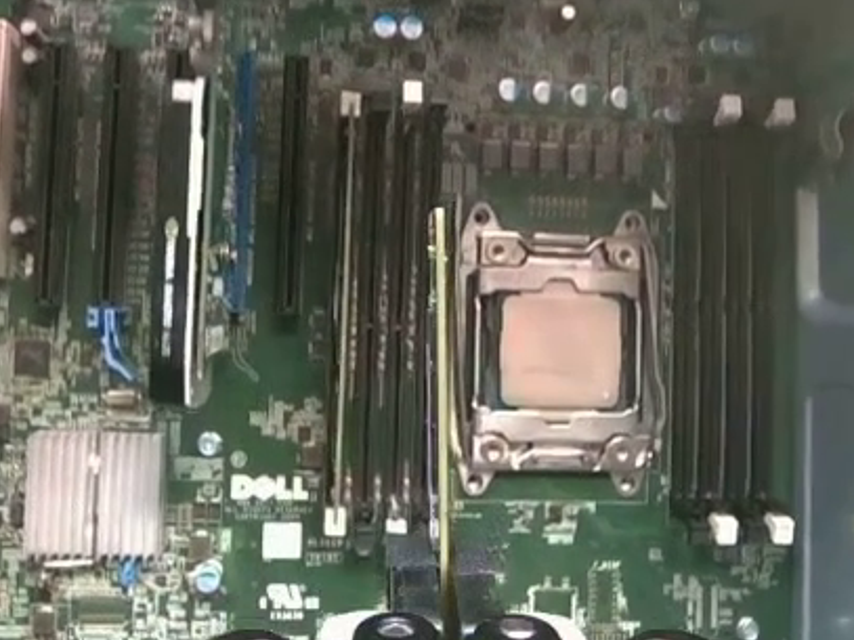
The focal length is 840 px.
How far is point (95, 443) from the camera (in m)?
0.277
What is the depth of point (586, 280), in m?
0.297
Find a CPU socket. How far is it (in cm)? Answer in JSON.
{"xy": [554, 347], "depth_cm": 29.4}
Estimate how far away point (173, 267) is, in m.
0.222
